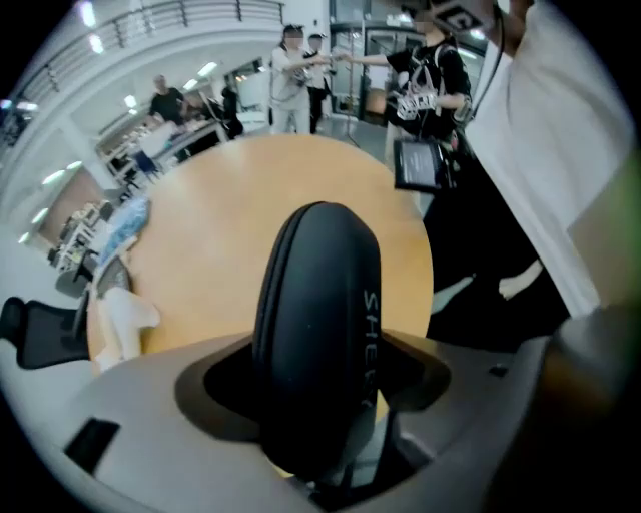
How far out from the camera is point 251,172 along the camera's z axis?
0.382m

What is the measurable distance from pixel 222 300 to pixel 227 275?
44 mm

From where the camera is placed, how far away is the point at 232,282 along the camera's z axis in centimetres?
23.2

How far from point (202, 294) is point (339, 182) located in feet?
1.210

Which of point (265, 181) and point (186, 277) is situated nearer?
point (186, 277)

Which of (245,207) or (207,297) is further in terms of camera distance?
(245,207)

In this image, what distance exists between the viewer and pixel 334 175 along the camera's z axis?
35.4cm

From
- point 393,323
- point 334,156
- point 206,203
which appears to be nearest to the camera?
point 393,323

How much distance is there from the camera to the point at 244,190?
0.343m

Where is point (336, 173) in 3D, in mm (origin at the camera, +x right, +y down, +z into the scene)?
(39, -211, 359)

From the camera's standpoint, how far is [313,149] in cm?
43.0

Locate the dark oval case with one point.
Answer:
(317,331)

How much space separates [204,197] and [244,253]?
10.31 inches

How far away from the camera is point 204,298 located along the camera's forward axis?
0.219m

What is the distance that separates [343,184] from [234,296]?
32.4cm

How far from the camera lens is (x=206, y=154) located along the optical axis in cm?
51.0

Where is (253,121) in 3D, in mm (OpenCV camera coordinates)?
(-2270, -4563, 3867)

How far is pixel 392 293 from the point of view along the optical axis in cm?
22.1
